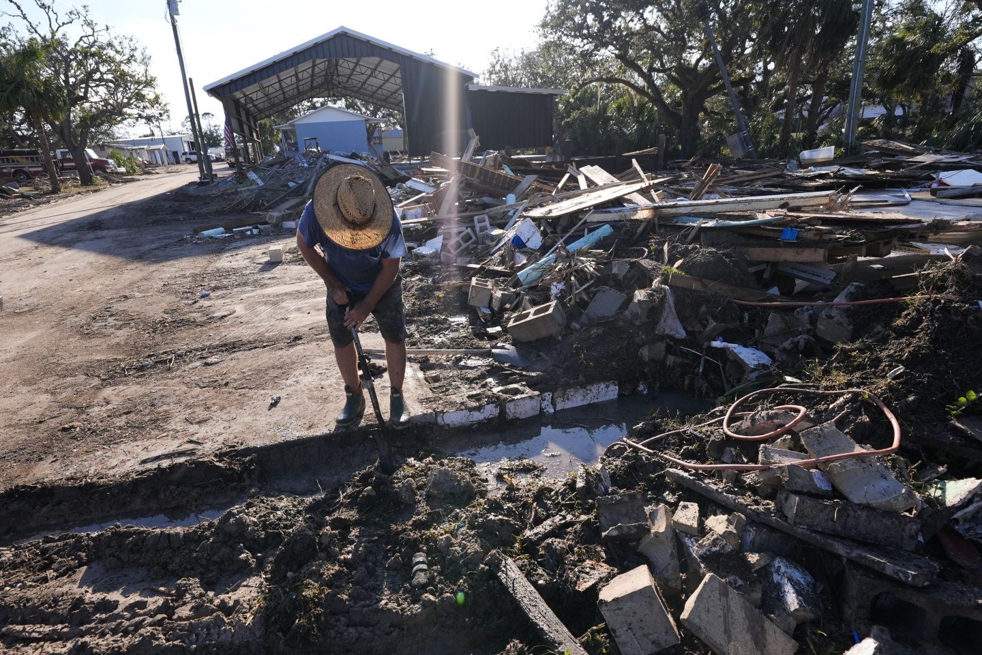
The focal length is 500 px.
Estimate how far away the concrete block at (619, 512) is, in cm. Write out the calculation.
Edge pixels: (597, 515), (647, 515)
Real size ~ 29.1 cm
Size in pixels = 647 - 597 = 50 px
Depth = focal length * real size / size in pixels = 500 * 29.1 / 50 = 291.0 cm
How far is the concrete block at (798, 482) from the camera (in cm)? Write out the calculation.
Edge pixels: (772, 469), (828, 479)
Real size ~ 30.8 cm
Size in pixels = sqrt((828 - 772)**2 + (479 - 469)**2) = 57 px
Depth = focal length * real size / size in pixels = 500 * 30.8 / 57 = 270.2 cm
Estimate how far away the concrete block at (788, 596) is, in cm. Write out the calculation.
Edge pixels: (787, 560), (788, 634)
Real size ~ 36.1 cm
Size in pixels = sqrt((788 - 787)**2 + (634 - 560)**2) = 74 px
Depth = focal length * real size / size in pixels = 500 * 36.1 / 74 = 243.9 cm
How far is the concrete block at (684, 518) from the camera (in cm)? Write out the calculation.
Edge pixels: (686, 501), (686, 533)
Real size ~ 17.7 cm
Size in pixels = 533 - 501 = 32 px
Depth = focal length * real size / size in pixels = 500 * 17.7 / 32 = 276.6 cm
